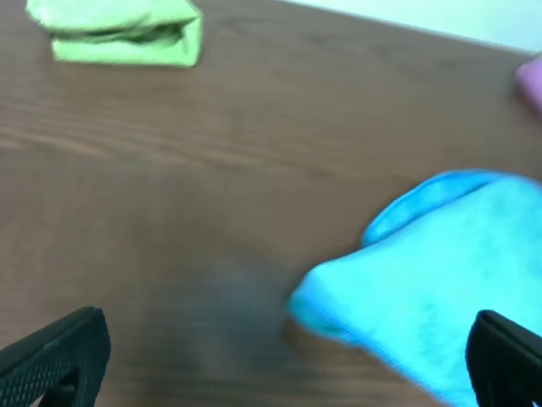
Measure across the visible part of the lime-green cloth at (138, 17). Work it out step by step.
Actual span ≈ 14.2 cm
Opposite edges: (30, 14), (201, 20)
Span in the image = √((201 − 30)² + (20 − 14)²) = 171 px
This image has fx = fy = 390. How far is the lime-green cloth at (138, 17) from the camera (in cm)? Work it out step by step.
Distance from the camera = focal length × actual span / span in the image = 390 × 14.2 / 171 = 32.4 cm
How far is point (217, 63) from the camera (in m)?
0.419
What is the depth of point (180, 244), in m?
0.269
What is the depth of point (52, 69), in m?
0.349
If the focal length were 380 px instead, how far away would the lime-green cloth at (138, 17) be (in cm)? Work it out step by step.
Distance from the camera = focal length × actual span / span in the image = 380 × 14.2 / 171 = 31.6 cm
